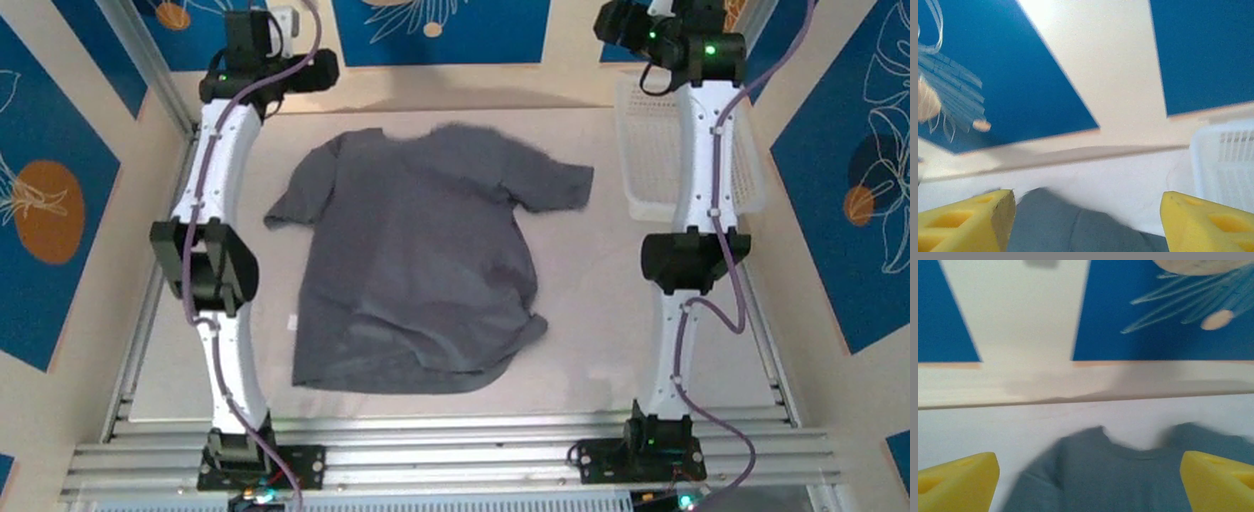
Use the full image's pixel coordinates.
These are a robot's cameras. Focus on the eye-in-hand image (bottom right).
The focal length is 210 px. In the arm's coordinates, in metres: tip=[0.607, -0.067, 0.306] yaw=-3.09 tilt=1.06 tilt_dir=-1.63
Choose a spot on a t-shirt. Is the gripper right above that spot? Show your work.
T-shirt: pixel (1128, 480)
Going straight down, the gripper lands at: (1057, 506)
Offset right in the picture ≈ 0.103 m
Offset up in the picture ≈ 0.033 m
Picture right, in the arm's axes = (cos(yaw), sin(yaw)) = (cos(-3.09), sin(-3.09)) = (-0.999, -0.052)
Picture up, in the arm's axes = (-sin(yaw), cos(yaw)) = (0.052, -0.999)
Move = offset right * picture right + offset up * picture up = 0.103 * (-0.999, -0.052) + 0.033 * (0.052, -0.999) = (-0.101, -0.038) m
Target = tip + move = (0.607, -0.067) + (-0.101, -0.038) = (0.506, -0.105) m
Distance to move = sqrt((-0.101)^2 + (-0.038)^2) = 0.108 m
Lined up (within 0.02 m)? 0.108 >= 0.02, so no
